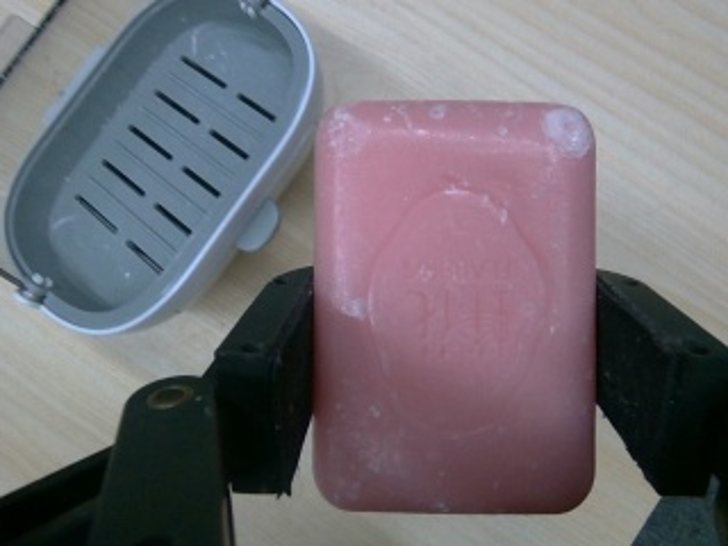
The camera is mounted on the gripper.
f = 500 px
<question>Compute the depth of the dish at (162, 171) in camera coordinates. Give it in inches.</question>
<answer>roughly 7.6in</answer>
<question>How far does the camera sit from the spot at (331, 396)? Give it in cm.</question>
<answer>roughly 8.4cm</answer>
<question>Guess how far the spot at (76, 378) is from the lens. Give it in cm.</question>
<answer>roughly 22.4cm</answer>
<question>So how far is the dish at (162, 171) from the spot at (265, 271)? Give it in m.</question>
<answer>roughly 0.055m</answer>
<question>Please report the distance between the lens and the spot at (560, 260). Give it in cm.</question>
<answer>roughly 7.9cm</answer>
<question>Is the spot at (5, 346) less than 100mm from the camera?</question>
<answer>no</answer>
